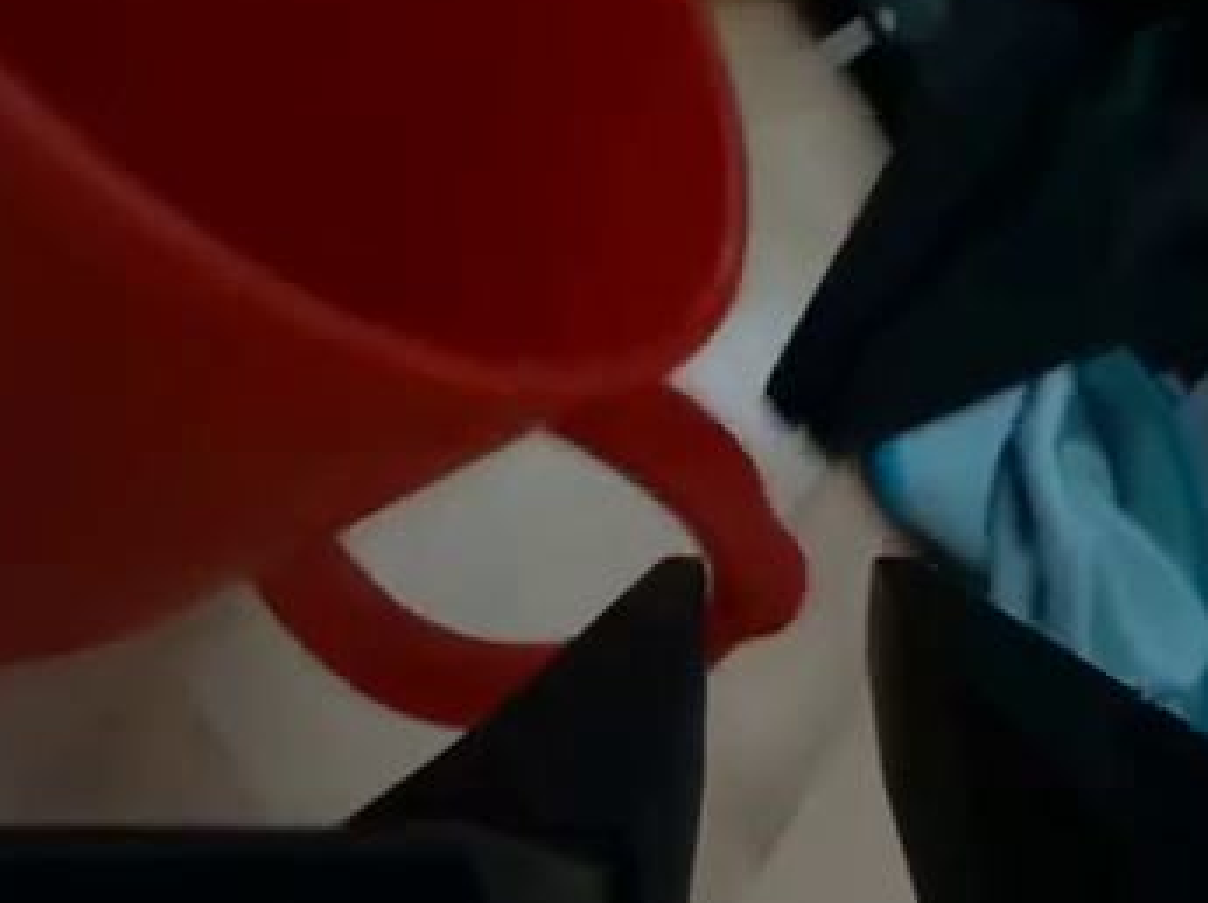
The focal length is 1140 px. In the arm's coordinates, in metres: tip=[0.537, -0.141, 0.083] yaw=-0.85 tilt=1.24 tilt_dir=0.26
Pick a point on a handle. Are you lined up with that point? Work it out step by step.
Handle: pixel (442, 673)
Where the gripper would land if lowered straight down: (282, 796)
Error right in the image ≈ 0.000 m
Error up in the image ≈ 0.009 m
Image right, in the arm's axes = (cos(yaw), sin(yaw)) = (cos(-0.85), sin(-0.85)) = (0.660, -0.751)
Image up, in the arm's axes = (-sin(yaw), cos(yaw)) = (0.751, 0.660)
Move = error right × image right + error up × image up = 0.000 × (0.660, -0.751) + 0.009 × (0.751, 0.660) = (0.007, 0.006) m
Goal = tip + move = (0.537, -0.141) + (0.007, 0.006) = (0.544, -0.135) m
Length of the move = √(0.007² + 0.006²) = 0.009 m
Lined up (within 0.02 m)? 0.009 < 0.02, so yes
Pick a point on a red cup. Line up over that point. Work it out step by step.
Red cup: pixel (152, 134)
Where the gripper would land if lowered straight down: (282, 796)
Error right in the image ≈ -0.053 m
Error up in the image ≈ 0.070 m
Image right, in the arm's axes = (cos(yaw), sin(yaw)) = (cos(-0.85), sin(-0.85)) = (0.660, -0.751)
Image up, in the arm's axes = (-sin(yaw), cos(yaw)) = (0.751, 0.660)
Move = error right × image right + error up × image up = -0.053 × (0.660, -0.751) + 0.070 × (0.751, 0.660) = (0.018, 0.086) m
Goal = tip + move = (0.537, -0.141) + (0.018, 0.086) = (0.555, -0.055) m
Length of the move = √(0.018² + 0.086²) = 0.088 m
Lined up before moving (within 0.02 m)? 0.088 ≥ 0.02, so no
